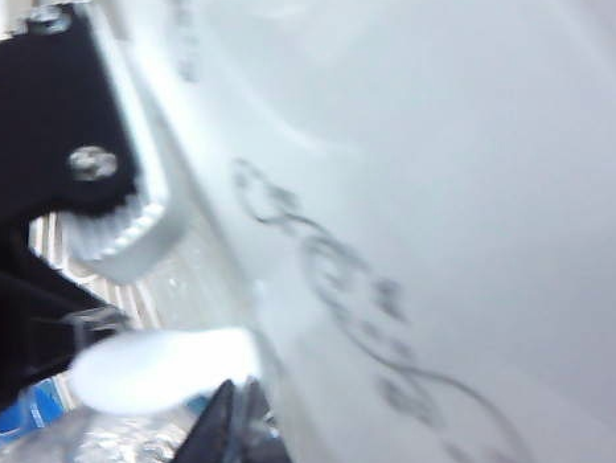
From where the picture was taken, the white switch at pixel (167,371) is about 149 mm away.
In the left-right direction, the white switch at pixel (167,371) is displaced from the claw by 23 mm to the left.
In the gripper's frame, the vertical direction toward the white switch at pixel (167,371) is down.
